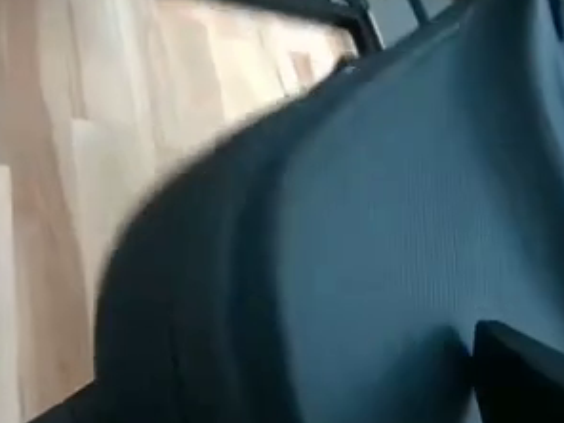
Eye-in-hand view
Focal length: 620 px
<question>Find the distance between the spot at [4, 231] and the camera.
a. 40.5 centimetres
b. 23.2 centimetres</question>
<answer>a</answer>
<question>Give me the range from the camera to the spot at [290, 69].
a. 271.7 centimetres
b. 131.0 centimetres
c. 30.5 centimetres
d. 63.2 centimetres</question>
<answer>d</answer>
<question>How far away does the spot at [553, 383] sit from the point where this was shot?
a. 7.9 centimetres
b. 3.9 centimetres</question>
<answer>a</answer>
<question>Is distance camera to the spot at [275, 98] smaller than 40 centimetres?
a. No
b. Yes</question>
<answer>a</answer>
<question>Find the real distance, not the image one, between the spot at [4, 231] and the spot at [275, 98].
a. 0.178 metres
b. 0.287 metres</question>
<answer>b</answer>
